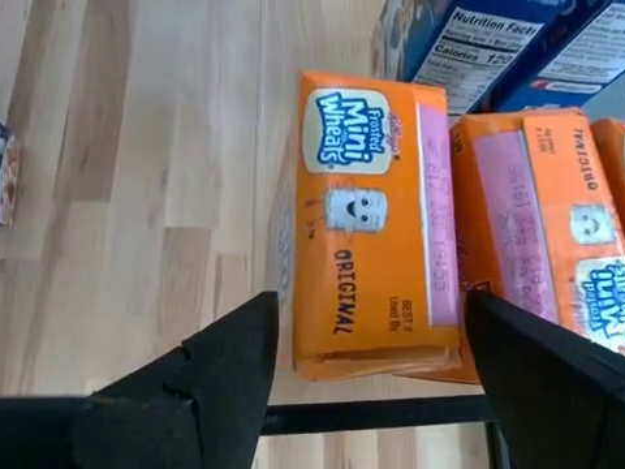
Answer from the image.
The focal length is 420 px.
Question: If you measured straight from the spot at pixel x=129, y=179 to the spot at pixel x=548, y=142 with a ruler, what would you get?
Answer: About 0.332 m, straight-line.

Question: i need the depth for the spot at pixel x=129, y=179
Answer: Close to 0.366 m.

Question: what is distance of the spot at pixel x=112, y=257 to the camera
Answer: Roughly 0.346 m.

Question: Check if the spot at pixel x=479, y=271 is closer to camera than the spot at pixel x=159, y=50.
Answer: yes

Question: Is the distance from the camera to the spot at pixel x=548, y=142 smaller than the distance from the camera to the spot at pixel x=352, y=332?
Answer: no

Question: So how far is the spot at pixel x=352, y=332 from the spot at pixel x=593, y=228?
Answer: roughly 0.082 m

